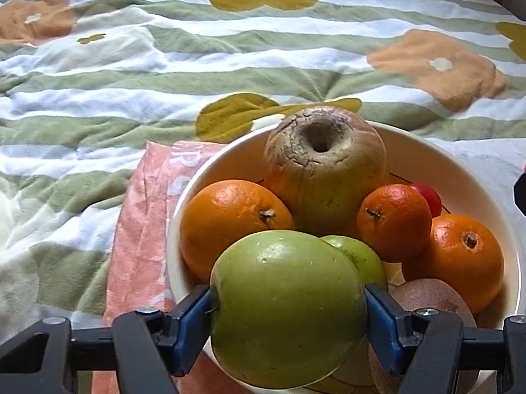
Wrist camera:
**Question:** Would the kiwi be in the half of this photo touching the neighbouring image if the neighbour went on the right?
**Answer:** Yes.

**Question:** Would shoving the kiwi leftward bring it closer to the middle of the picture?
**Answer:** Yes.

